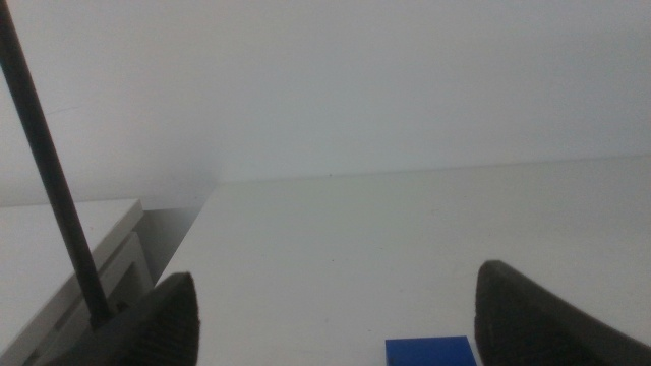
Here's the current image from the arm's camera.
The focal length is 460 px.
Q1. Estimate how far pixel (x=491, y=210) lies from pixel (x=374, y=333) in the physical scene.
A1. Roughly 23.4 cm in a straight line.

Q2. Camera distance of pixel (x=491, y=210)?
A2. It's 52.0 cm away.

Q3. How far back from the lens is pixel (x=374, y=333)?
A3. Close to 36.1 cm.

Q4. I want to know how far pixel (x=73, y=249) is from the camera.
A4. Estimated at 43.1 cm.

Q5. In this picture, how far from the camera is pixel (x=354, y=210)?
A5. Close to 55.2 cm.

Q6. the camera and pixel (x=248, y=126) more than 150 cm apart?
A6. No.

